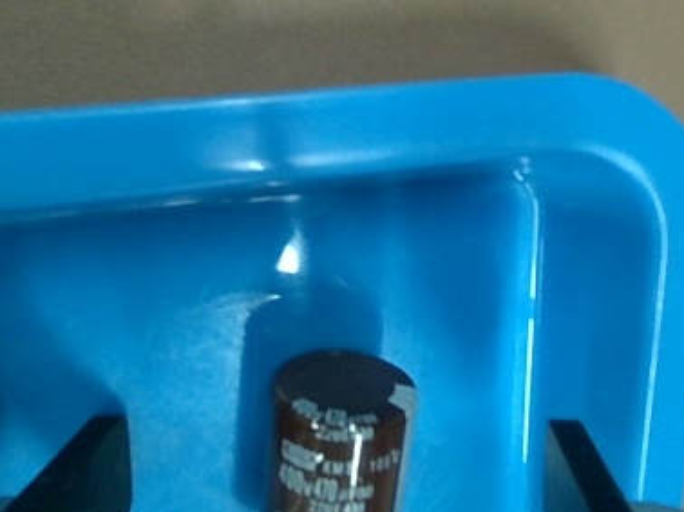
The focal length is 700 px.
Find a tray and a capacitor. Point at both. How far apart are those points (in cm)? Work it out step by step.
Tray: pixel (17, 277), depth ≈ 13.0 cm
Capacitor: pixel (346, 404), depth ≈ 13.3 cm
Difference across the image ≈ 6.6 cm
Depth difference = 13.3 − 13.0 = 0.3 cm
Distance = √(difference across the image² + depth difference²) = √(6.6² + 0.3²) = 6.6 cm
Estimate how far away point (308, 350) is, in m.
0.15
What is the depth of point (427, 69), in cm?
14.5
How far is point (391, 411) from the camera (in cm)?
13.3
